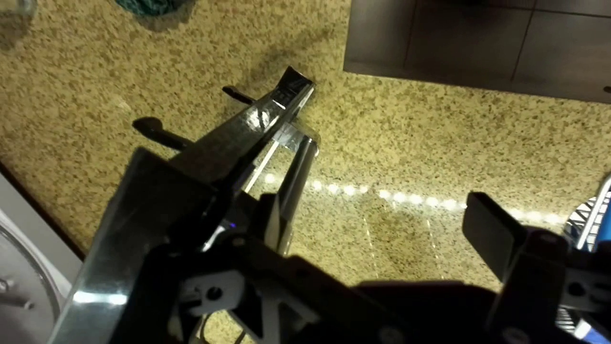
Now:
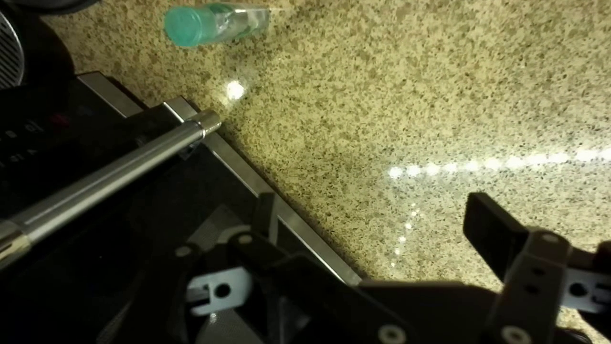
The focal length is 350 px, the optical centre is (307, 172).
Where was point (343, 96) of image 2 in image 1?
[90, 84]
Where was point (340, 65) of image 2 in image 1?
[89, 60]
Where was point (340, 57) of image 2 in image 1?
[89, 54]
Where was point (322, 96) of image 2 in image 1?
[74, 80]
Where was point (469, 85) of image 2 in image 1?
[177, 102]
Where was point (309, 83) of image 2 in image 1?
[64, 66]
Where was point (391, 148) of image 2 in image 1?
[124, 134]
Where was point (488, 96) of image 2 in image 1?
[189, 113]
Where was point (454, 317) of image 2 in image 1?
on the gripper
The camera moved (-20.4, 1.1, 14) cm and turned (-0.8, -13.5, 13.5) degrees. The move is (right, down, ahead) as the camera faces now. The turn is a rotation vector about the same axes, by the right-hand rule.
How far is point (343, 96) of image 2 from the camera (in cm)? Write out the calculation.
In image 1: (90, 84)
Lens distortion: small
With the camera's turn undone = (90, 84) rotated by (0.8, 13.5, -13.5) degrees = (177, 127)
Shift in x = 177 - 343 = -166 px
Pixels from centre = 177 - 307 = -130 px
Depth = (focal length * move right - pixels from centre * move ahead) / shift = (350 * (-20.4) - (-130) * 14) / (-166) = (-7140 - (-1820)) / (-166) = -5320 / (-166) = 32.0 cm
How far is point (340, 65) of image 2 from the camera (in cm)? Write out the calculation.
In image 1: (89, 60)
Lens distortion: small
With the camera's turn undone = (89, 60) rotated by (0.8, 13.5, -13.5) degrees = (172, 107)
Shift in x = 172 - 340 = -168 px
Pixels from centre = 172 - 307 = -135 px
Depth = (focal length * move right - pixels from centre * move ahead) / shift = (350 * (-20.4) - (-135) * 14) / (-168) = (-7140 - (-1890)) / (-168) = -5250 / (-168) = 31.2 cm
